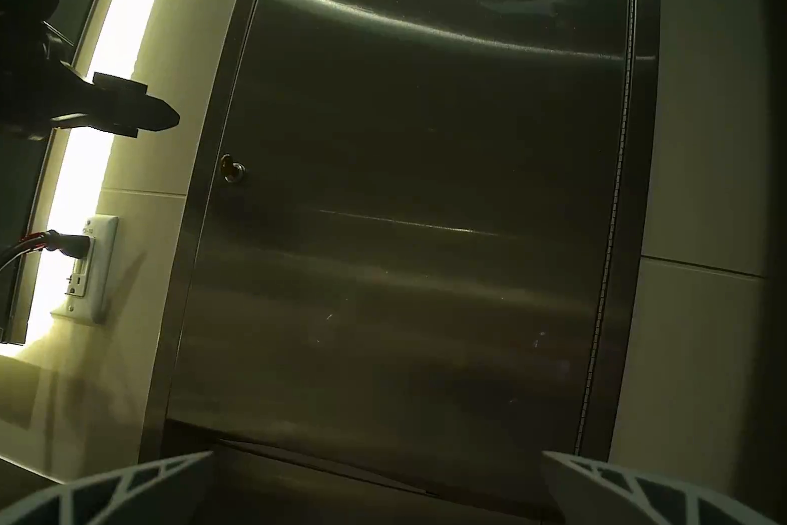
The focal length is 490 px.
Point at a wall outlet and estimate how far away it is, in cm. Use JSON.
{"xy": [90, 266], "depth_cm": 50.5}
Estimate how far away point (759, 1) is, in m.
0.389
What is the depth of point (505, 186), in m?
0.424
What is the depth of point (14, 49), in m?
0.266
